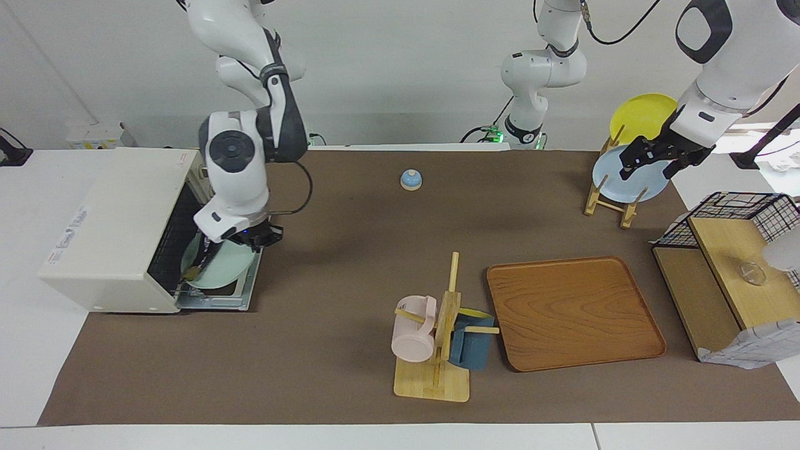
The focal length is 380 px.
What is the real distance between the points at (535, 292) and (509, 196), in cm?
31.3
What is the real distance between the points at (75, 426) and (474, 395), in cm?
80.8
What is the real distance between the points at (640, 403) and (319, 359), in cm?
69.7
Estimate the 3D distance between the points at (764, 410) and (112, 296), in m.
1.396
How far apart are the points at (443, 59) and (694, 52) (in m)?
1.211
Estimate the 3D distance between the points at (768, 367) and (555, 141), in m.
1.451
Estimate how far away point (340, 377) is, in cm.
83.8
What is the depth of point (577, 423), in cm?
78.7
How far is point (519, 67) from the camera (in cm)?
110.4
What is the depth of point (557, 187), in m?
1.164
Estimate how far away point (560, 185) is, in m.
1.167
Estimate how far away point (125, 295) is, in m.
0.801
